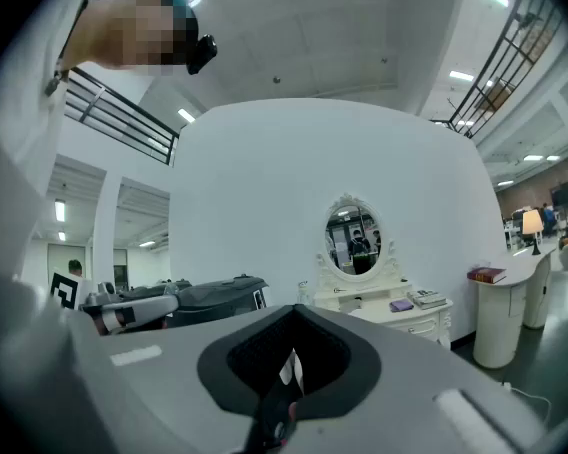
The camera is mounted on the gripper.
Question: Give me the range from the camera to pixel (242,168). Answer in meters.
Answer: approximately 1.60m

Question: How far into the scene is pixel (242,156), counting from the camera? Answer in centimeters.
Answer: approximately 163cm

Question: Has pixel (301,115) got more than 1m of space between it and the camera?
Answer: yep

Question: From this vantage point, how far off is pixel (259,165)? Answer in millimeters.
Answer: approximately 1527mm

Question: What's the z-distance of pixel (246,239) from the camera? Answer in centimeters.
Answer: approximately 145cm

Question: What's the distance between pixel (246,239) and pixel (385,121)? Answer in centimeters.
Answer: approximately 186cm

